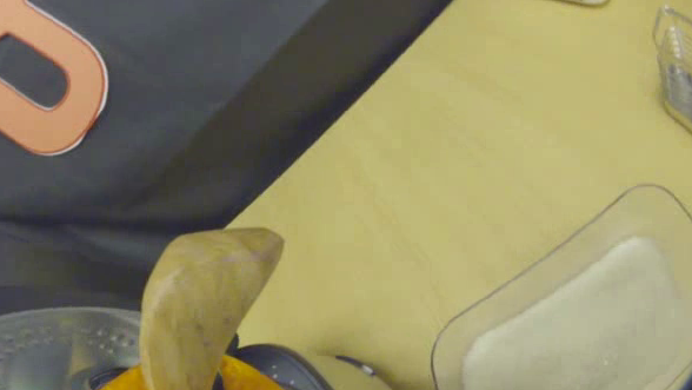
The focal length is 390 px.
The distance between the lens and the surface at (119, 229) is 29.4 inches.
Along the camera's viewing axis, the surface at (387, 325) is 16.7 inches out.
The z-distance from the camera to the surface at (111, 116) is 22.0 inches.
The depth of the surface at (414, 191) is 20.3 inches.
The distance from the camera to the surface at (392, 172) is 22.1 inches.
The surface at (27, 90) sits 18.8 inches from the camera.
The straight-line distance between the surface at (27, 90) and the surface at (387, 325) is 27.4 inches.
